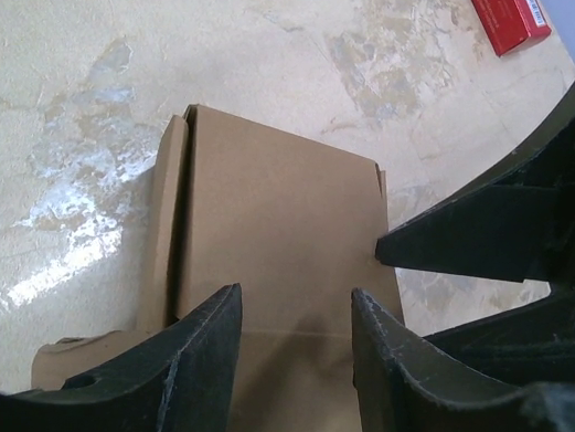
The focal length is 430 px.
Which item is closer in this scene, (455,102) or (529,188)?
(529,188)

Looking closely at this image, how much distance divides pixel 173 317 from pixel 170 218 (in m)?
0.038

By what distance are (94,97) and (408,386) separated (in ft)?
0.743

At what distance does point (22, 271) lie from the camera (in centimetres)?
20.1

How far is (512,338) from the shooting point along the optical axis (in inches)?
4.22

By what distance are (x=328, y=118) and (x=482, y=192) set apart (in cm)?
16.2

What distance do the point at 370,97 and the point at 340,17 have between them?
2.76 inches

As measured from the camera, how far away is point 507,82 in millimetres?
443

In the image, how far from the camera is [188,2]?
0.279m

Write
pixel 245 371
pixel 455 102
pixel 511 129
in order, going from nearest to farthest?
pixel 245 371 → pixel 455 102 → pixel 511 129

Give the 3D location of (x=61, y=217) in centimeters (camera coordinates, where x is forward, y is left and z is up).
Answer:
(21.4, 10.8, -0.1)

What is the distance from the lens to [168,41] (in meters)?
0.265

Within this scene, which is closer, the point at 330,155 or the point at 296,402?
the point at 296,402

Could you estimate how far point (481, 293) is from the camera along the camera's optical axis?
1.122 ft

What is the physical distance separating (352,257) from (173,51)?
0.169 metres

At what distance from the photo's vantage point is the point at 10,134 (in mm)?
213

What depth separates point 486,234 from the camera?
17.8cm

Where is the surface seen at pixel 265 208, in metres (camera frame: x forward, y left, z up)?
(0.185, 0.009, 0.003)

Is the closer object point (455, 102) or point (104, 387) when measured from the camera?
point (104, 387)

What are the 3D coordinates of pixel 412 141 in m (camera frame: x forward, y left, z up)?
(0.347, -0.102, 0.061)

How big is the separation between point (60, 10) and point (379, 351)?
249 millimetres

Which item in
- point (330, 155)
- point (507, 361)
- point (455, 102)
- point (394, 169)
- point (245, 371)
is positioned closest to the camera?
point (507, 361)

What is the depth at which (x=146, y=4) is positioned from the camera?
0.869 ft
